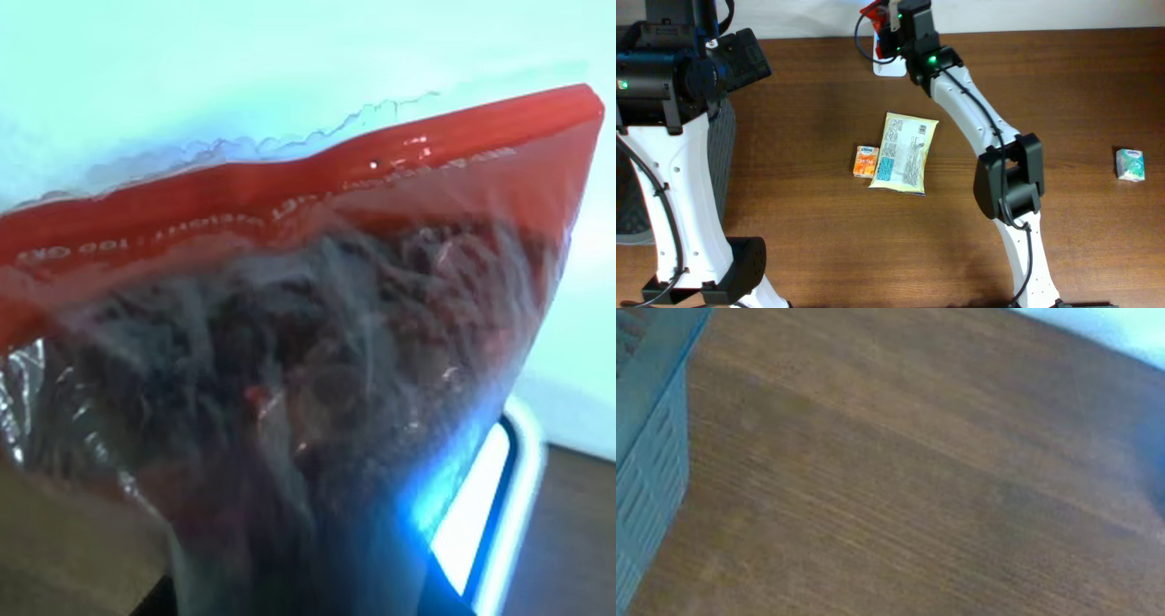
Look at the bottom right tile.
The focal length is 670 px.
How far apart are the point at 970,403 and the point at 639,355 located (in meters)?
0.374

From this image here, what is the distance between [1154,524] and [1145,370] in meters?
0.141

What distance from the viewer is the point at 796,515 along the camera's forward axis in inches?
20.53

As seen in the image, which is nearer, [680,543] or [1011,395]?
[680,543]

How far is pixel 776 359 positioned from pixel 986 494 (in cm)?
20.9

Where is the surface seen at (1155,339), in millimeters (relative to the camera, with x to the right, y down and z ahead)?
(219, -100, 596)

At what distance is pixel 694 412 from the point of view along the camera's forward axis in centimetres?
54.0

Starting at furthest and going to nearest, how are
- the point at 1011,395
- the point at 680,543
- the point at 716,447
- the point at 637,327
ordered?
the point at 1011,395
the point at 716,447
the point at 680,543
the point at 637,327

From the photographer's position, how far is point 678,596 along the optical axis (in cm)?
48.4

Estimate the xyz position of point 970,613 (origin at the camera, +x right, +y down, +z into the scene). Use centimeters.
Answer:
(6.1, 11.7, 51.4)

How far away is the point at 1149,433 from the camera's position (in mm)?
594

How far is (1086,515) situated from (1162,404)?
12.6 cm

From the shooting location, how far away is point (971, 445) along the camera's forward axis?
1.857ft

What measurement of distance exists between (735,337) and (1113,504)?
13.56 inches

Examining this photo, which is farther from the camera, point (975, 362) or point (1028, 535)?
point (975, 362)

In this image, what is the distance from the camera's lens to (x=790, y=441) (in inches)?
21.38

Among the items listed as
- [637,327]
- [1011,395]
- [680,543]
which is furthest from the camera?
[1011,395]

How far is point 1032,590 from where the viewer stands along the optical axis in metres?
0.528

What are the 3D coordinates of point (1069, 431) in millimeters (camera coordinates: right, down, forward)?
(148, -24, 584)

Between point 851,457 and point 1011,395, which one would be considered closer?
point 851,457

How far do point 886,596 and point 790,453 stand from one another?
13.9cm

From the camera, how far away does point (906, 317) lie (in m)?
0.601

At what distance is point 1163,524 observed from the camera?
0.565 meters
